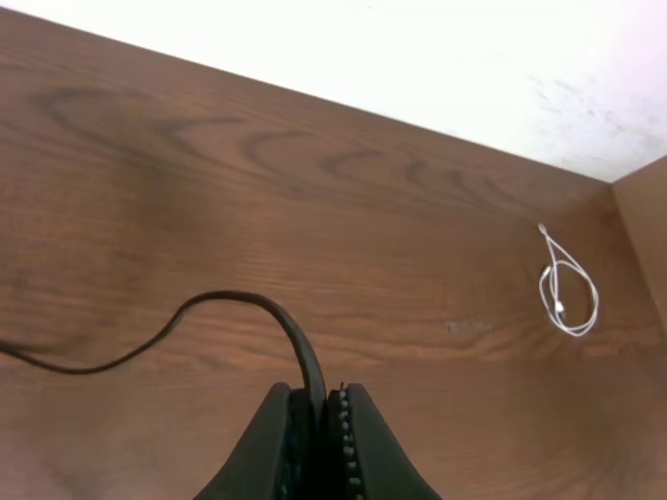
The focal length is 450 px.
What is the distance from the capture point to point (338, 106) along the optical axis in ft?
2.04

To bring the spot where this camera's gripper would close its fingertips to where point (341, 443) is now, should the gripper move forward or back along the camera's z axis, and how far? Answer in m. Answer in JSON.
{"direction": "back", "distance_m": 0.020}

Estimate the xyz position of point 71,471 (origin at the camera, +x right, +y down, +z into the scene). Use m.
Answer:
(-0.196, 0.166, 0.328)

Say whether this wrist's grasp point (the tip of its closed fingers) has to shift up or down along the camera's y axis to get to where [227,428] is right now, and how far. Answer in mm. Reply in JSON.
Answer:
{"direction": "down", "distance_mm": 124}

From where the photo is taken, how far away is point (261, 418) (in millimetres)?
75

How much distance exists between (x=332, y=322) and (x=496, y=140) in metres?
0.47

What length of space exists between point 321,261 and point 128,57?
0.31 metres

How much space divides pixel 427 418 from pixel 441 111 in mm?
432

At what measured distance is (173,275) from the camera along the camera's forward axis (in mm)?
420

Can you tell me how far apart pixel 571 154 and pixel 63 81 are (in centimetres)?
81.2

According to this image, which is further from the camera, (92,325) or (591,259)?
(591,259)

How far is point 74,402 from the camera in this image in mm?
345

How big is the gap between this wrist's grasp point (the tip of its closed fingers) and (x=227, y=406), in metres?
0.34

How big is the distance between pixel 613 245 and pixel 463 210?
0.39 m

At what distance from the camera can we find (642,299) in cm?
85.0

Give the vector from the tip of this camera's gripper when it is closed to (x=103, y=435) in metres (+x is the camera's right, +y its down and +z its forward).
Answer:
(-0.177, 0.112, 0.251)

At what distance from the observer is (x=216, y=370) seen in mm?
409

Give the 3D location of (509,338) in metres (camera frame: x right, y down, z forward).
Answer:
(0.240, 0.121, 0.623)

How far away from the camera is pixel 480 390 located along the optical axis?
1.842ft

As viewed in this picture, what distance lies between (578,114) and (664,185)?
298 millimetres

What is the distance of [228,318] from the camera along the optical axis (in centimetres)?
43.3

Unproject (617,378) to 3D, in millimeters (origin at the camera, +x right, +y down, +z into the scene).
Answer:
(447, 202, 717)

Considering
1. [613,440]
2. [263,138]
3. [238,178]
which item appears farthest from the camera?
[613,440]

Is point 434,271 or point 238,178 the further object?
point 434,271

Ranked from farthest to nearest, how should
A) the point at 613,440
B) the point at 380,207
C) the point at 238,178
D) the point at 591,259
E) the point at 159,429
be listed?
1. the point at 591,259
2. the point at 613,440
3. the point at 380,207
4. the point at 238,178
5. the point at 159,429

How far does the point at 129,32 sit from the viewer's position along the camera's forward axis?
476 mm

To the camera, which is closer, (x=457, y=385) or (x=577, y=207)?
(x=457, y=385)
